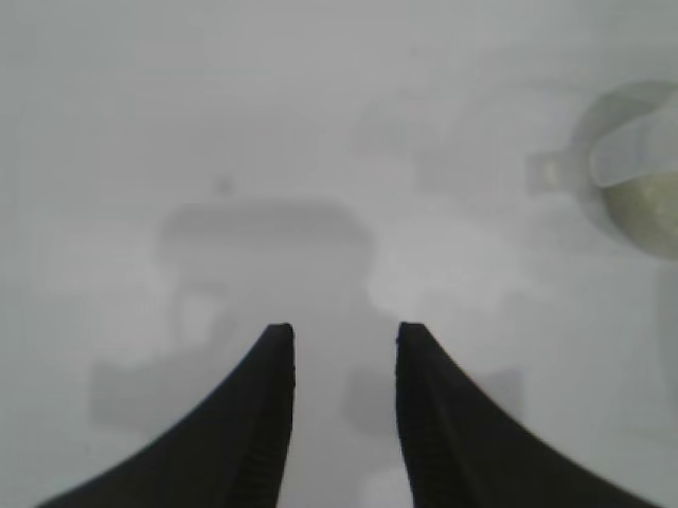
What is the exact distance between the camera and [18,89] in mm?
245

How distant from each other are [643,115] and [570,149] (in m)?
0.034

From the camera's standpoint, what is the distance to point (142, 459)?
7.1cm

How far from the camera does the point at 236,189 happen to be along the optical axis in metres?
0.235

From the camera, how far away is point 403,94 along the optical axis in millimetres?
237

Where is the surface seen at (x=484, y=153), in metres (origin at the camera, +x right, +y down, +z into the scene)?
(0.059, -0.037, 0.233)

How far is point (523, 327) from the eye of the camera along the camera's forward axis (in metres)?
0.223

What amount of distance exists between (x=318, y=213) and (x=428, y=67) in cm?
8.0

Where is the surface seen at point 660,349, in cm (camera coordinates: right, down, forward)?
(12.5, 4.4, 22.0)

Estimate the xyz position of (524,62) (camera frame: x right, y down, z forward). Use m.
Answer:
(0.077, -0.076, 0.237)

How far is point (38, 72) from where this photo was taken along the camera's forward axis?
24.6 centimetres

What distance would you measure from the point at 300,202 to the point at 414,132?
0.189 feet

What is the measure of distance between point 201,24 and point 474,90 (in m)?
0.124

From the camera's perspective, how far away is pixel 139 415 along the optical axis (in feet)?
0.732

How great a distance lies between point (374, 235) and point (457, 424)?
0.152m

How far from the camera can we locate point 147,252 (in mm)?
233

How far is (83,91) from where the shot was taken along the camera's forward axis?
24.4 centimetres

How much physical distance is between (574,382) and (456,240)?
2.87 inches
